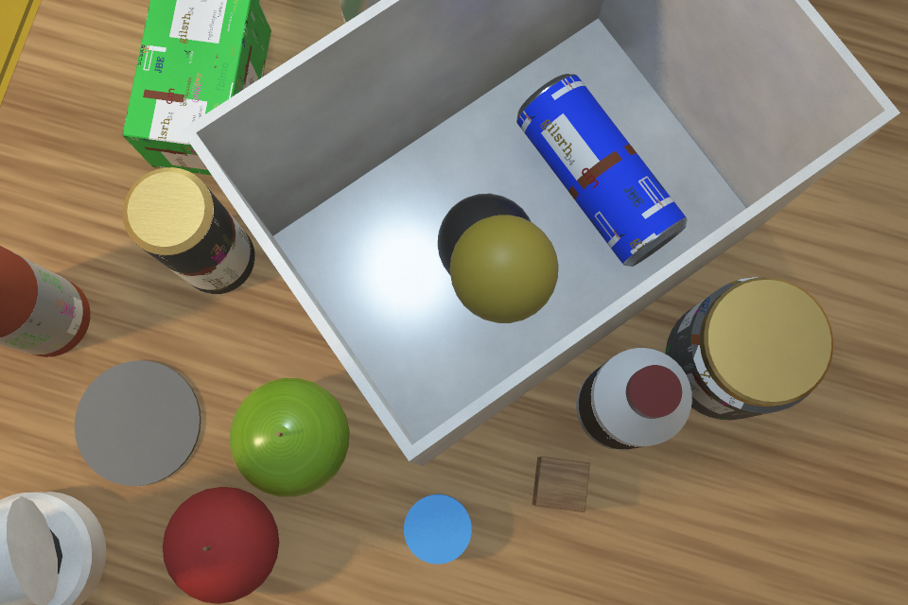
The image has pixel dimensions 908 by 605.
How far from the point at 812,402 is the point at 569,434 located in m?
0.171

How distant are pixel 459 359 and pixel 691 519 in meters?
0.193

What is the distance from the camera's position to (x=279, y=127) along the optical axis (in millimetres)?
555

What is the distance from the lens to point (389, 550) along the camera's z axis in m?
0.677

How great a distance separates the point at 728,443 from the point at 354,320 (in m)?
0.274

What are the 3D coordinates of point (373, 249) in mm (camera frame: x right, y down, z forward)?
(-58, -38, 710)

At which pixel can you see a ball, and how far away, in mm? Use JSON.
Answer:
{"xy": [504, 268], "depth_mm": 581}

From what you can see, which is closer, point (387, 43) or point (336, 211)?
point (387, 43)

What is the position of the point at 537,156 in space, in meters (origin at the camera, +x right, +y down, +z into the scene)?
(0.061, -0.106, 0.722)

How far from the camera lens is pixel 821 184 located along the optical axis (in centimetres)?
72.2

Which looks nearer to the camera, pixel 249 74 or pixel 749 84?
pixel 749 84

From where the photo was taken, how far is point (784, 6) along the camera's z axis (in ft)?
1.712

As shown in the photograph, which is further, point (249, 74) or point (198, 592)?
point (249, 74)

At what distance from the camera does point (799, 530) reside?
0.680 m

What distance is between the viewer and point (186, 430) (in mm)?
687

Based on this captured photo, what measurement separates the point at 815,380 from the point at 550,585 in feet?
0.733

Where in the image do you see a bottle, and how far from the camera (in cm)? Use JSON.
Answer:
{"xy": [635, 400], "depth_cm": 56.7}

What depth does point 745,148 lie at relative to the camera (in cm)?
66.0

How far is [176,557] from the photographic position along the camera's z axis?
616 mm
